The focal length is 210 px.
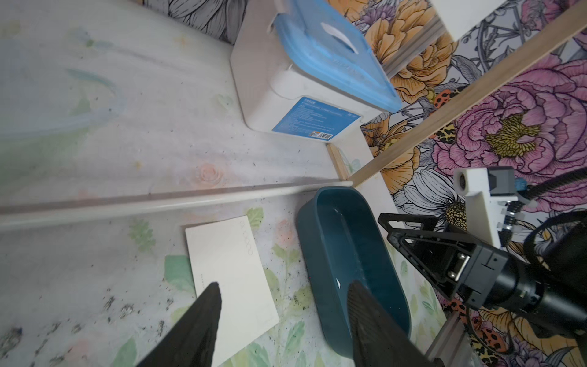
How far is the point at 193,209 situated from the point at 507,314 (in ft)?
2.54

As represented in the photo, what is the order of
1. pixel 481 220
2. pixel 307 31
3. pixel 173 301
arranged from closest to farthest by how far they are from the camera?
pixel 173 301, pixel 481 220, pixel 307 31

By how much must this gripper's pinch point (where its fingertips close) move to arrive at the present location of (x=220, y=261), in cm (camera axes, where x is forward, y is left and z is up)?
(17.1, 8.6, -5.1)

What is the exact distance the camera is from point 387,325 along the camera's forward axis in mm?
68

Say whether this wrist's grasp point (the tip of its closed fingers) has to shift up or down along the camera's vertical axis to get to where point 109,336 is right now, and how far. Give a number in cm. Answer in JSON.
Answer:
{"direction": "down", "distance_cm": 8.3}

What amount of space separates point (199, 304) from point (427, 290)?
659 millimetres

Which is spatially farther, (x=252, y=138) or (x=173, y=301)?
(x=252, y=138)

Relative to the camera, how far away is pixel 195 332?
7.0cm

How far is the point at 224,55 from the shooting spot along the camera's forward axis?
0.46 metres

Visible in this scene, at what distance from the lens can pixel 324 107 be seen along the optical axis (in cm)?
38.7

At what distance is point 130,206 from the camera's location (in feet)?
0.73

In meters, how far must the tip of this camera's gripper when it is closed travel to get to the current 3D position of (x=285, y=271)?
0.24

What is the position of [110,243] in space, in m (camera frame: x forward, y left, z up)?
(0.211, 0.182, -0.063)

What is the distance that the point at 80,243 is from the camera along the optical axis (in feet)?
0.65

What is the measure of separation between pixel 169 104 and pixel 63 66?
11.9 centimetres

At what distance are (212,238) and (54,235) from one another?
144mm

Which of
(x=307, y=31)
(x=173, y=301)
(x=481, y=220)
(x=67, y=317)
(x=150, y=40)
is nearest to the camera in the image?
(x=67, y=317)

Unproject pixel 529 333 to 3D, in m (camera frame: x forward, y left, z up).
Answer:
(0.490, -0.576, -0.348)

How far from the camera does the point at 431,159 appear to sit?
0.65 metres

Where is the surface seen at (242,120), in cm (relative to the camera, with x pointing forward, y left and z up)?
(40.5, 8.8, 10.6)

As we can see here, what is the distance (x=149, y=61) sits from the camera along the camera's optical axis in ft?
1.10

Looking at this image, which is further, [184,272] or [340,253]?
[340,253]

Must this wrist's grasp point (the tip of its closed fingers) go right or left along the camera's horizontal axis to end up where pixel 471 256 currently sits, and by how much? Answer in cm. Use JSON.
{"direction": "right", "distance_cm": 18.9}

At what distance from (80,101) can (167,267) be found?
21.8 centimetres

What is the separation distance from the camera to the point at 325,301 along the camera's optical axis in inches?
11.75

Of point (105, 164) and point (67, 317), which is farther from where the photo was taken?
point (105, 164)

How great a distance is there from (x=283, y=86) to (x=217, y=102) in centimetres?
14.4
